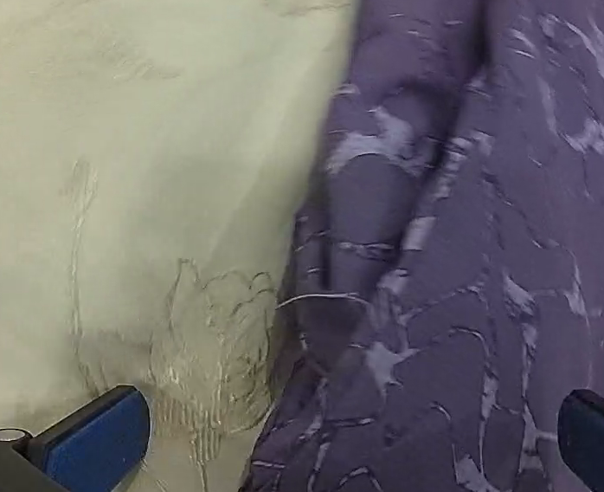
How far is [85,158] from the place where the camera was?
14.7 cm

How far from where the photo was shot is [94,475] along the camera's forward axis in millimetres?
111

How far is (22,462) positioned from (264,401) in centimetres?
7.8

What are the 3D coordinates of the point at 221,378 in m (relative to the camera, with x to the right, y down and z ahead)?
(-0.020, 0.032, 0.154)

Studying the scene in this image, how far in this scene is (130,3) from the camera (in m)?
0.160

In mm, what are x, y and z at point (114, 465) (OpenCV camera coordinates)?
(-37, 43, 118)

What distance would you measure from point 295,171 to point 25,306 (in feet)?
0.251

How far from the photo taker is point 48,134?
144 mm

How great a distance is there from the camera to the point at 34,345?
0.135 meters

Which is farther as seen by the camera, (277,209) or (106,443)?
(277,209)

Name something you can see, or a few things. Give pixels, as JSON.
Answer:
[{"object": "purple patterned garment", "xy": [579, 224]}]

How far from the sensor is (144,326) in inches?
5.82

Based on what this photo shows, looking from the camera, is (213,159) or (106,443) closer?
(106,443)

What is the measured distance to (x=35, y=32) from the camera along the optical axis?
0.147 m

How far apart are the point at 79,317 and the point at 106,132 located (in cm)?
4.5

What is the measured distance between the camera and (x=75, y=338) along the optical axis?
0.458 feet

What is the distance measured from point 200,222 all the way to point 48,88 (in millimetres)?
50
